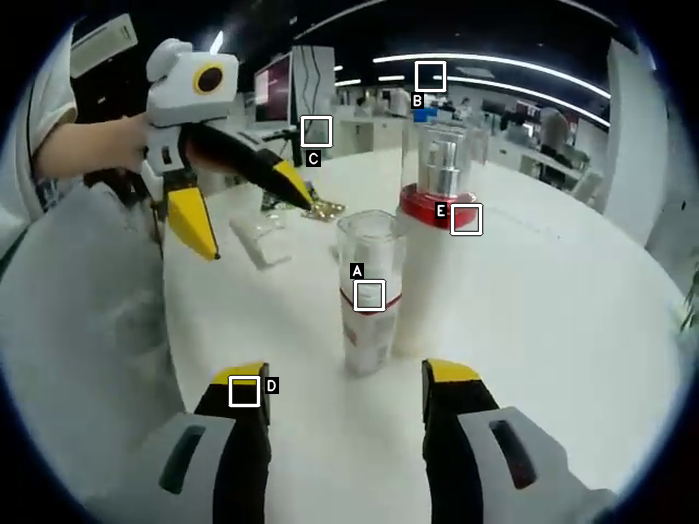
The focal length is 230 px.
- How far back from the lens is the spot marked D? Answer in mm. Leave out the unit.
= 78
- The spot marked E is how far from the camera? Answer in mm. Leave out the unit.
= 106
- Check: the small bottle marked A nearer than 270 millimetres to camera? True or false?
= True
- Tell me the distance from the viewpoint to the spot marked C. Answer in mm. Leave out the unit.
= 3407
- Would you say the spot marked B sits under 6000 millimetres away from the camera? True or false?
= True
